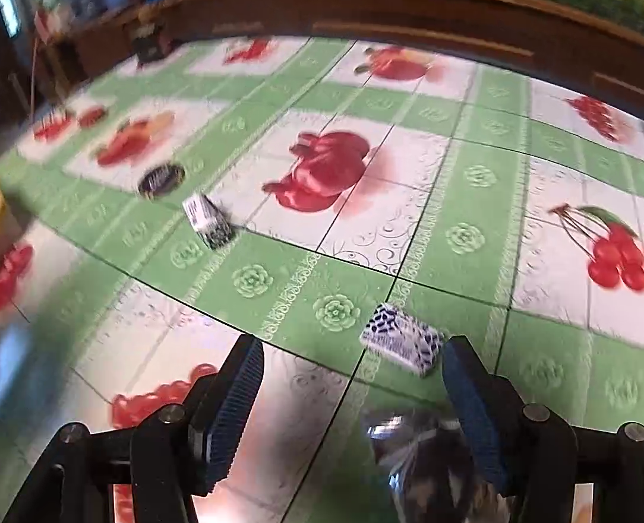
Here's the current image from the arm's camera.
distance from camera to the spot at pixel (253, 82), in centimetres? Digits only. 34.1
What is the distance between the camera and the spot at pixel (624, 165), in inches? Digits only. 8.6
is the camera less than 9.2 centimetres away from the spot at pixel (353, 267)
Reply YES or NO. NO
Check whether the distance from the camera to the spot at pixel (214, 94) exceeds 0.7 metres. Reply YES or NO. NO
